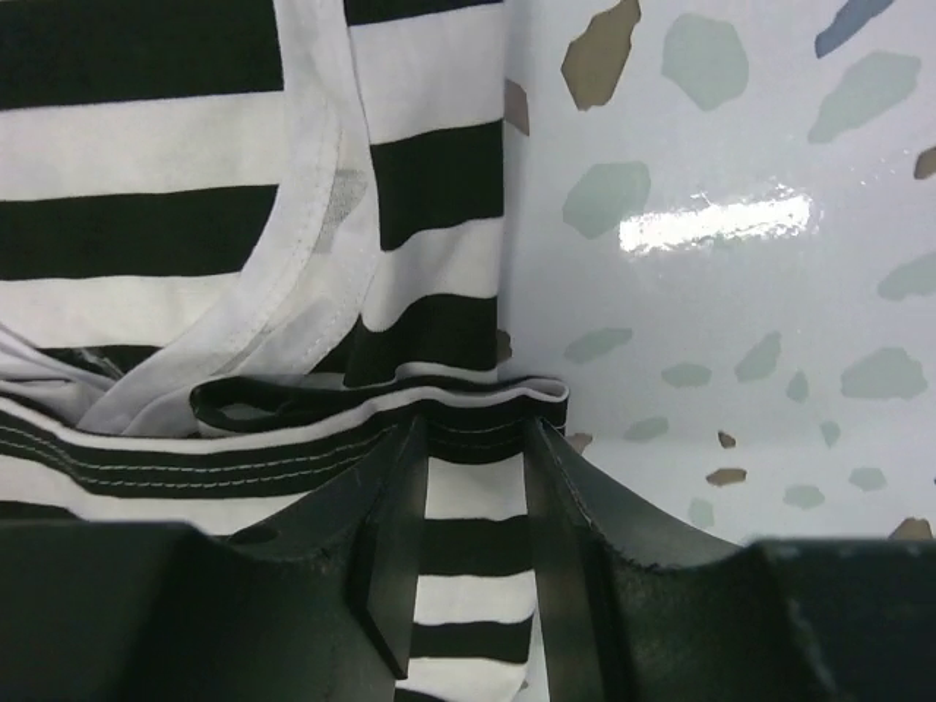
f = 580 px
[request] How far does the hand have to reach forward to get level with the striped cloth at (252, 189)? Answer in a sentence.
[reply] The axial distance from the jaws to the striped cloth at (252, 189) is 28 millimeters.
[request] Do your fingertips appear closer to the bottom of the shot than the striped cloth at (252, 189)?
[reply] Yes.
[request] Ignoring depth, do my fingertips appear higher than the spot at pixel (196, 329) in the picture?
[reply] No.
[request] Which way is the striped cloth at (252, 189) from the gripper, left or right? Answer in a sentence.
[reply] In the photo, the striped cloth at (252, 189) is found to the left of the gripper.
